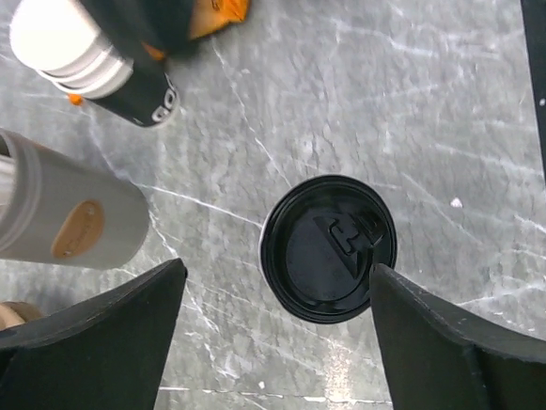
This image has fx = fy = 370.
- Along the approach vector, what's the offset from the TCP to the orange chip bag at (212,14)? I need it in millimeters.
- Something like 358 mm.
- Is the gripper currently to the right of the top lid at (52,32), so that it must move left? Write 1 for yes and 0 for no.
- 1
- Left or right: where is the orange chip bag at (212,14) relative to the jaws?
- Left for the orange chip bag at (212,14).
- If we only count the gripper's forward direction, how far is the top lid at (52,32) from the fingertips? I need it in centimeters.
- 23 cm in the pointing direction.
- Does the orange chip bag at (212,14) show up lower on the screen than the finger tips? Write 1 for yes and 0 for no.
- 0.
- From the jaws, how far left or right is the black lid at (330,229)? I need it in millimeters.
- Roughly 31 mm right for the black lid at (330,229).
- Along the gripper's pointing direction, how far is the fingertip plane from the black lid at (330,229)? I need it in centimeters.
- 7 cm along the approach axis.
